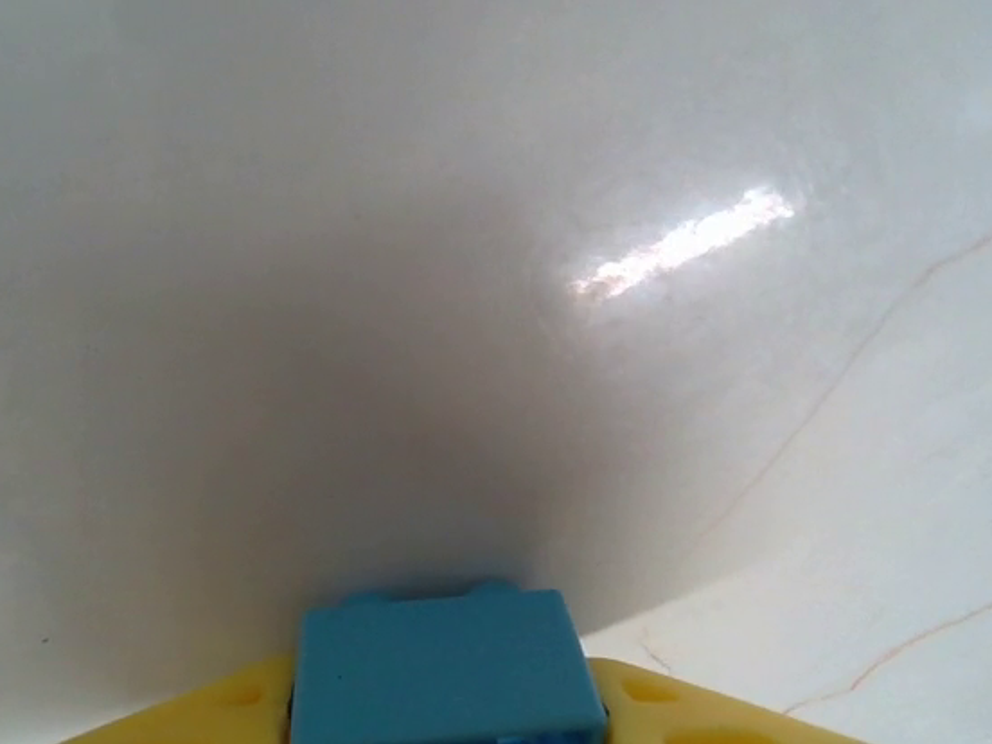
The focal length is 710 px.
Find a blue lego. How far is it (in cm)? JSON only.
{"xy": [448, 717], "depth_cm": 7.0}
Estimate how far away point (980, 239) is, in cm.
7.8
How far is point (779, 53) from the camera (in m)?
0.06
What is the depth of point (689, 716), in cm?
7.3
